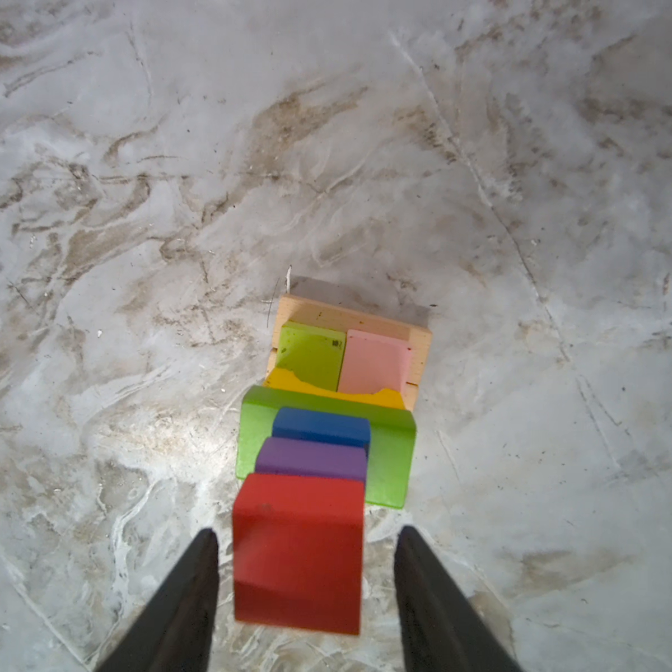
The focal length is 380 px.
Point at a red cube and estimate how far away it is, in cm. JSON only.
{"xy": [299, 516], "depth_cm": 8.4}
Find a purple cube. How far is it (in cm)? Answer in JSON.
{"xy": [288, 456], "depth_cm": 10.3}
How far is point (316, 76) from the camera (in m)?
0.178
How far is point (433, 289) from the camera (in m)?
0.187
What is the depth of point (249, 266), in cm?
19.6
